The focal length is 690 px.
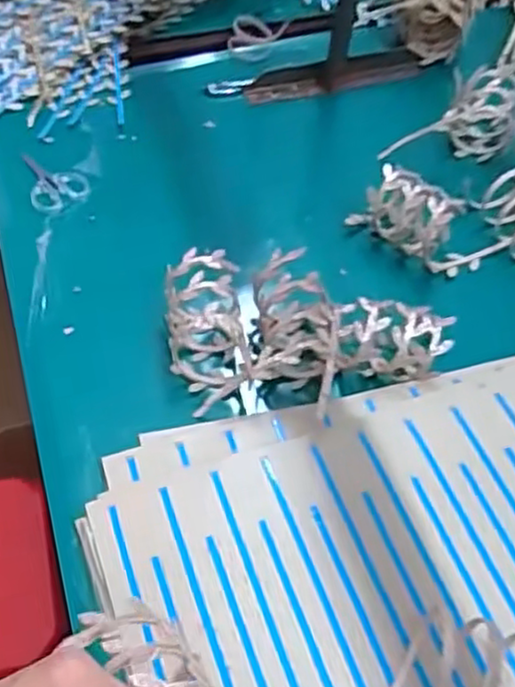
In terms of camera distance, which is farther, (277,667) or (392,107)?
(392,107)

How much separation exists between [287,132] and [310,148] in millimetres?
44

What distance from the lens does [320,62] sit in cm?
98.6

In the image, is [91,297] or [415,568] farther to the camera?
[91,297]

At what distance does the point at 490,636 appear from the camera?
0.492 m

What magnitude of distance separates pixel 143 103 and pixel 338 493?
0.613 metres

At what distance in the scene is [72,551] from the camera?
570 mm

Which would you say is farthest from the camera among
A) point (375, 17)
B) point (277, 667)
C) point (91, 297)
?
point (375, 17)

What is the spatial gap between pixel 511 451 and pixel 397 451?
3.91 inches

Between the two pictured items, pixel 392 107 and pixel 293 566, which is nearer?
pixel 293 566

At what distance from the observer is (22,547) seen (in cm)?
84.4

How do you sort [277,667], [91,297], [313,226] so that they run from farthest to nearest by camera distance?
[313,226], [91,297], [277,667]

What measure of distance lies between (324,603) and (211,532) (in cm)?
10.5

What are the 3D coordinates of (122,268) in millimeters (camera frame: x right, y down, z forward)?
(-148, -79, 764)

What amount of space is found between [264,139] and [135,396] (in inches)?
16.48

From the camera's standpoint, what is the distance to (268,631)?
0.506 m

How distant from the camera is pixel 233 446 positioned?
2.002ft

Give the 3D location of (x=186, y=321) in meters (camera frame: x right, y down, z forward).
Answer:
(-0.072, -0.020, 0.697)

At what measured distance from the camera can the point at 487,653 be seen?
0.488 m

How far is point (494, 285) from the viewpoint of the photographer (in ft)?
2.649

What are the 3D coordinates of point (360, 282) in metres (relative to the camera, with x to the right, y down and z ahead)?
(0.112, -0.065, 0.813)

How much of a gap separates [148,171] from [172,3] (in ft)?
1.025

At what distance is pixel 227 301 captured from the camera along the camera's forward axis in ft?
2.274
